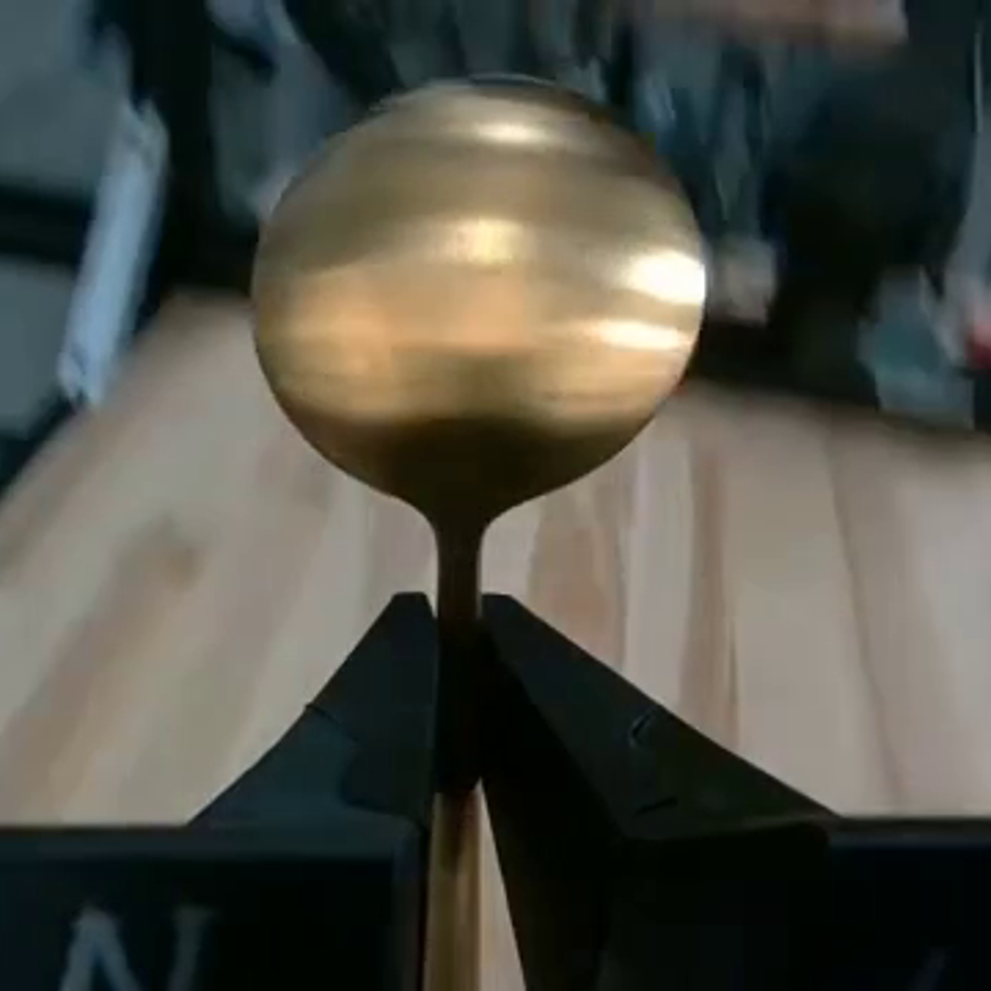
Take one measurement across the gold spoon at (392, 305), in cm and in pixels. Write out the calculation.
Real size ≈ 4.1 cm
Edges: (270, 219), (607, 457)
Size in the image = √((607 - 270)² + (457 - 219)²) = 413 px
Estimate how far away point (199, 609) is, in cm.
35.8
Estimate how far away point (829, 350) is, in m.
0.479
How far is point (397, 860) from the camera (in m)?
0.036
